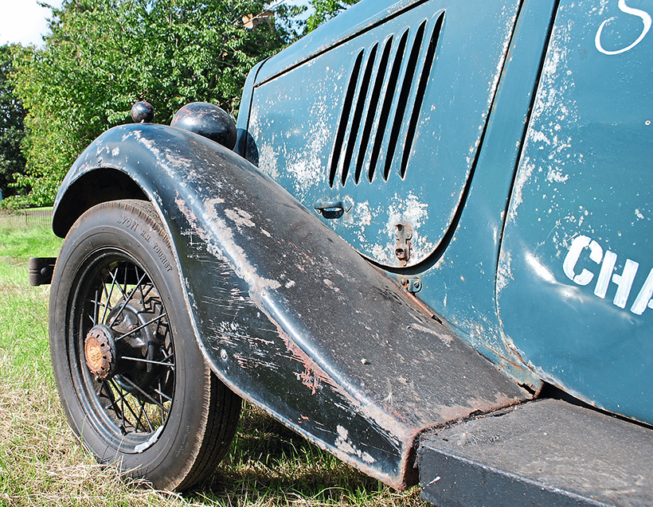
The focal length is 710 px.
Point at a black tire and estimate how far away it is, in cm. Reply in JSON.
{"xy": [133, 352], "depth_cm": 164.2}
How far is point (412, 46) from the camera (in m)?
1.509
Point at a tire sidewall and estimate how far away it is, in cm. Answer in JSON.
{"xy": [188, 354], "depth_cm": 140.3}
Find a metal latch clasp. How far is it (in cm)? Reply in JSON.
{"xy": [403, 243], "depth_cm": 147.5}
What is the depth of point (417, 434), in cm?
110.2
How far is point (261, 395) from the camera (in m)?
1.252
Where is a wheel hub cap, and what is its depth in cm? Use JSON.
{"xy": [99, 352], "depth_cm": 161.9}
